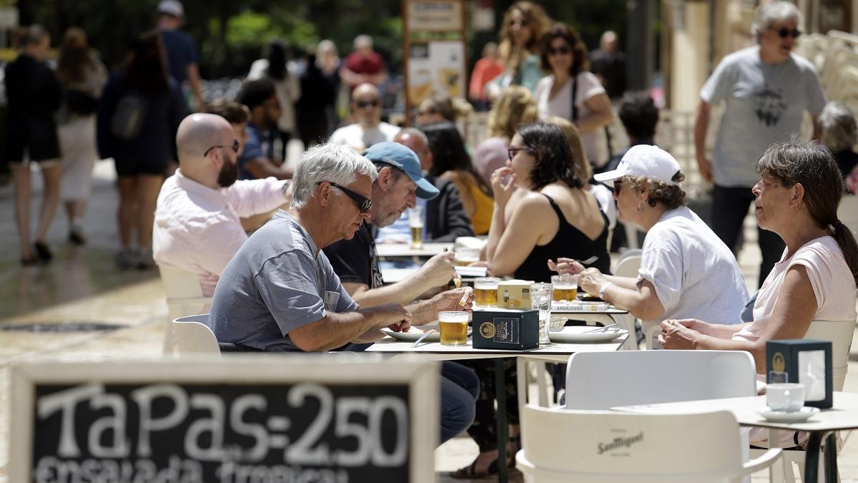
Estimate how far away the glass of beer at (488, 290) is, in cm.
988.3
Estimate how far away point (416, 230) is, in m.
14.477
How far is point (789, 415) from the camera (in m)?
6.617
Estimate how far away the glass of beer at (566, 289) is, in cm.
1063.3
